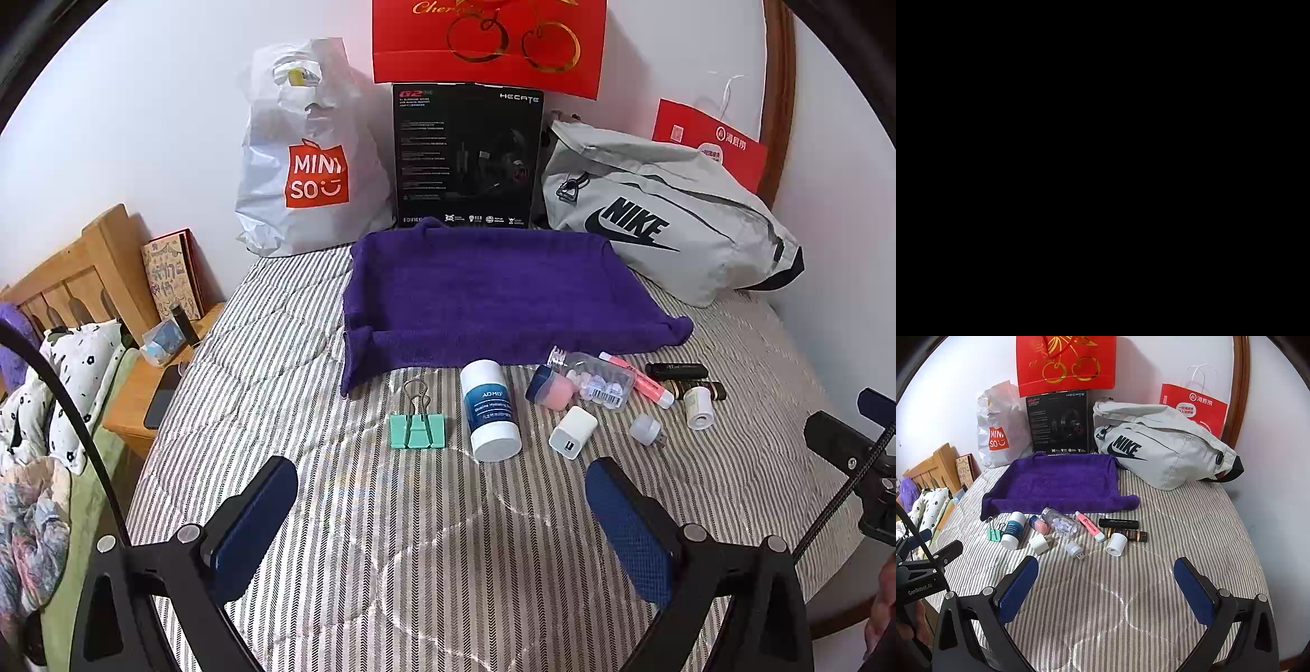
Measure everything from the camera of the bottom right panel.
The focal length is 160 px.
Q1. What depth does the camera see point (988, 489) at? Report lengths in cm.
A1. 41.4

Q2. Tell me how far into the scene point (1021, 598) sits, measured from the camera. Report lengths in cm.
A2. 7.6

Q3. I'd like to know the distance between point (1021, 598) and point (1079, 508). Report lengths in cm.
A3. 26.3

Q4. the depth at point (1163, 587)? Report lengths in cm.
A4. 23.3

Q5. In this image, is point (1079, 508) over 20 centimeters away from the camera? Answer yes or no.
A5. Yes.

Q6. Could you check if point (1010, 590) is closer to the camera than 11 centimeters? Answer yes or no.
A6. Yes.

